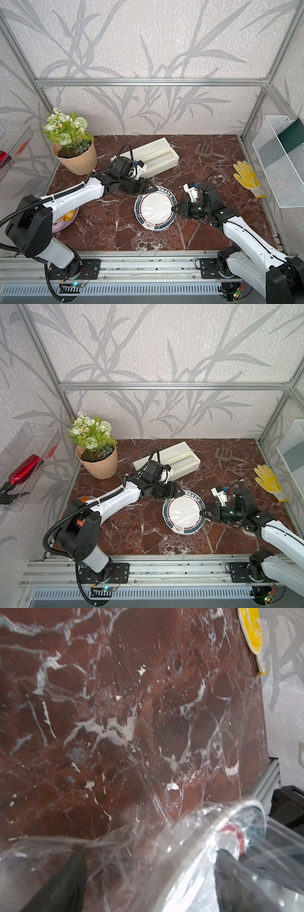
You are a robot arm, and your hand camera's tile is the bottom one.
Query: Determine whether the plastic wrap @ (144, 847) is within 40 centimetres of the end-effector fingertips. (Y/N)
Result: Y
